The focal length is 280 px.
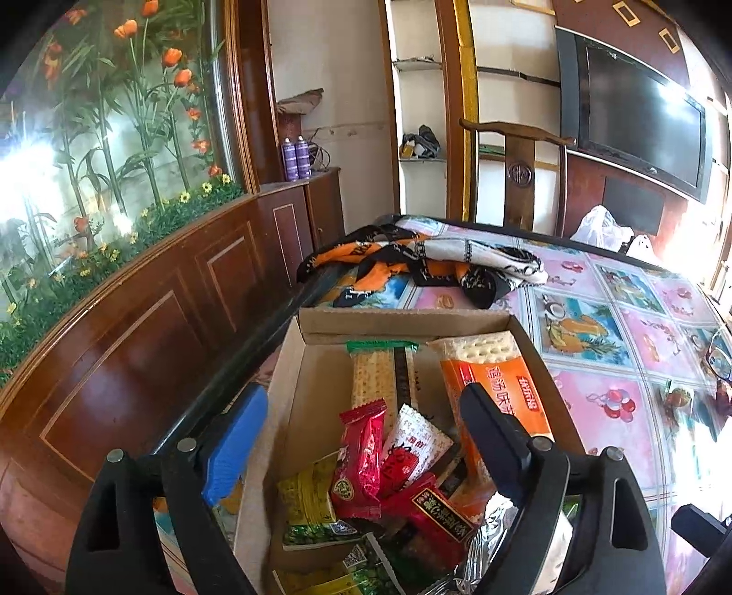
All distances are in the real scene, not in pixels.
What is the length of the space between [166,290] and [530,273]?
0.97 meters

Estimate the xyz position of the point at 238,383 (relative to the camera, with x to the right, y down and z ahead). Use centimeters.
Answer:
(-12.3, 7.3, 24.7)

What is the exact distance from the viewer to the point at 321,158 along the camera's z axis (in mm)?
1470

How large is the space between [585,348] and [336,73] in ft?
5.54

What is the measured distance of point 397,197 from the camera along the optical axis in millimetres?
1305

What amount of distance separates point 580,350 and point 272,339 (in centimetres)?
33.9

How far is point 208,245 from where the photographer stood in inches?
35.93

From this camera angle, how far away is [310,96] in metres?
1.22

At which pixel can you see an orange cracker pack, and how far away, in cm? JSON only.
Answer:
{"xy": [492, 380], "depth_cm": 16.0}

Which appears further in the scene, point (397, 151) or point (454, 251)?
point (397, 151)

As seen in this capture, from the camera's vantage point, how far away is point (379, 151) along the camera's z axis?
4.549 feet

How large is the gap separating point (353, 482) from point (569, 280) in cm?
41.5

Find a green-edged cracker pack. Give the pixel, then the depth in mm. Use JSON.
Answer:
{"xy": [381, 370], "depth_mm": 211}

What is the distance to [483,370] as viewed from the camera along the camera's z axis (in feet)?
0.55

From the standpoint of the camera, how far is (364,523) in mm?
124

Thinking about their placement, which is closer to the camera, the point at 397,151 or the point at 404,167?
the point at 397,151

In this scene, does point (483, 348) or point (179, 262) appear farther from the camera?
point (179, 262)

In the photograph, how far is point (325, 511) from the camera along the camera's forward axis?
0.12 metres

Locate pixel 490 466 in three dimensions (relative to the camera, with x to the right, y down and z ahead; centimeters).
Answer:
(4.1, 5.1, 7.4)

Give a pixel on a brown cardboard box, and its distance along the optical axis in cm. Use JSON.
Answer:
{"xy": [403, 320], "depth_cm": 24.6}

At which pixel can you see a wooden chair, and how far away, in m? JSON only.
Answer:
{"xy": [522, 170], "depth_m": 0.824}
